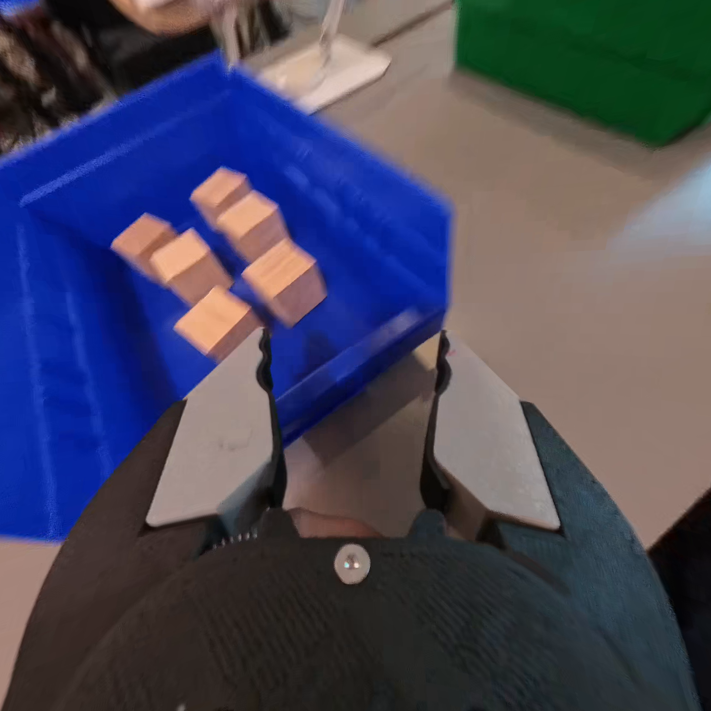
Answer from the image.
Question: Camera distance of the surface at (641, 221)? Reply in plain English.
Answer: The surface at (641, 221) has a depth from the camera of 23 cm.

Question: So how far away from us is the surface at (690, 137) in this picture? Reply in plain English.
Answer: The photo places the surface at (690, 137) at a depth of 26 cm.

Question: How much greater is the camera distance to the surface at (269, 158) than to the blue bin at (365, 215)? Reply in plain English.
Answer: In this image, the surface at (269, 158) is behind the blue bin at (365, 215) by roughly 8 cm.

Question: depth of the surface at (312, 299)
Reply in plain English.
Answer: The surface at (312, 299) is at a depth of 23 cm.

